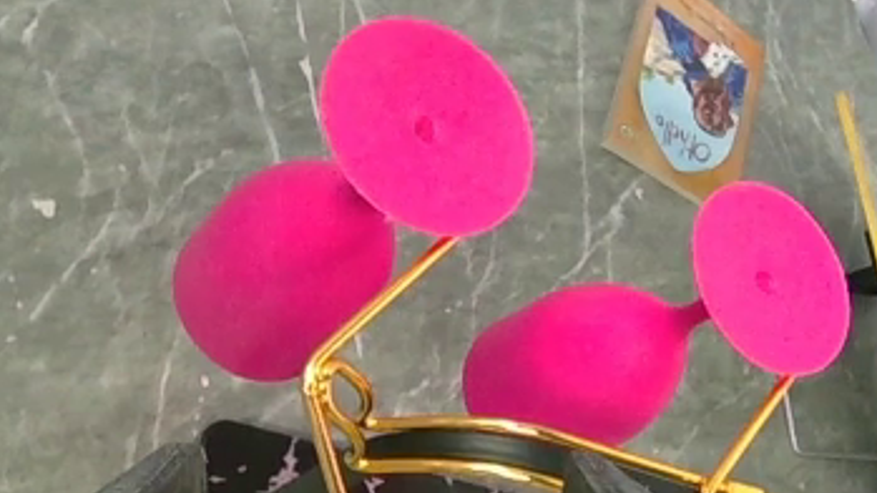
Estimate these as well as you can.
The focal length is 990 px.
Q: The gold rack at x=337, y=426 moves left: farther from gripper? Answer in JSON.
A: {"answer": true}
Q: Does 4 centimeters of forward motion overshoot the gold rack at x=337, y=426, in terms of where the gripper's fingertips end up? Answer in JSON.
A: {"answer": false}
